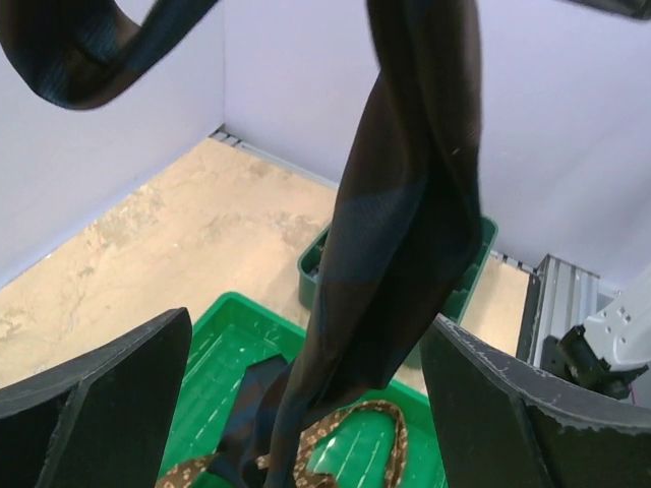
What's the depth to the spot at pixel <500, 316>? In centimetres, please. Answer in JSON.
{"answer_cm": 71.9}

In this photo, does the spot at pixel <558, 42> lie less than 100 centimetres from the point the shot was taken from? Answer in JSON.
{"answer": true}

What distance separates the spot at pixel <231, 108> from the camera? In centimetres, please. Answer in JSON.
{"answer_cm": 95.3}

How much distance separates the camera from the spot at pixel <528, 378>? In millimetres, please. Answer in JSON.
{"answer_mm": 88}

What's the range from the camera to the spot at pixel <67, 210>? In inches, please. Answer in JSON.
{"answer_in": 26.7}

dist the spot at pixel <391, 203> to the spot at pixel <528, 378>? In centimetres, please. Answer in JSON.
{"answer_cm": 4.7}

